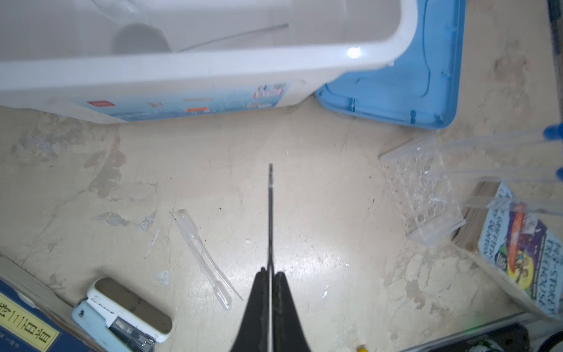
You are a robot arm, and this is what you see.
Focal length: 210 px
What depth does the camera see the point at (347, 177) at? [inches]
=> 12.6 in
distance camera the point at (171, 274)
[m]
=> 0.268 m
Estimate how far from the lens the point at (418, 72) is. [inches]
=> 13.3 in
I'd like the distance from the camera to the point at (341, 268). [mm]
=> 319 mm
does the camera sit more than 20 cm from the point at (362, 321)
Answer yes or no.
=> yes
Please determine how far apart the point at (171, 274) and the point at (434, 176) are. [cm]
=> 42.1 cm
